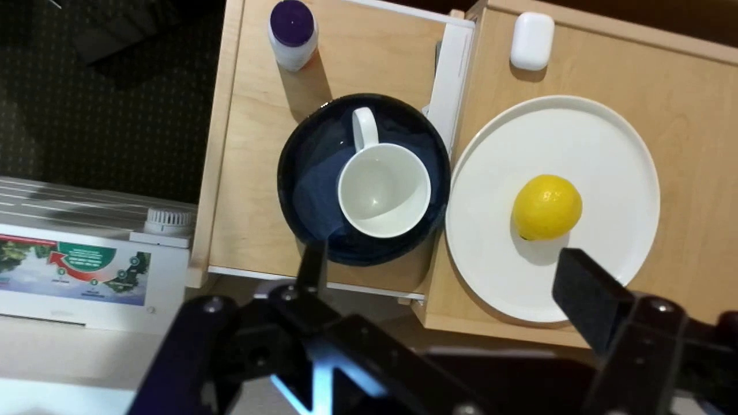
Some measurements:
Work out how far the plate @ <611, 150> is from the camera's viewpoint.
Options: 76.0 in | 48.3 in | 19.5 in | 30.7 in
19.5 in
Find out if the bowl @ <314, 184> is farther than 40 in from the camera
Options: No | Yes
No
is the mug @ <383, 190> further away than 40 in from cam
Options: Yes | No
No
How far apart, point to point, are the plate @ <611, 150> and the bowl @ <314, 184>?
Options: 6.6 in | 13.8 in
13.8 in
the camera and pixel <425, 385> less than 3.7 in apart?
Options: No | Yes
Yes
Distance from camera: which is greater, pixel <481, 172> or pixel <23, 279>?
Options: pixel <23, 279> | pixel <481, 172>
pixel <23, 279>
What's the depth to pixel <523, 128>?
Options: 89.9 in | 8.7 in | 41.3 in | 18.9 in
18.9 in
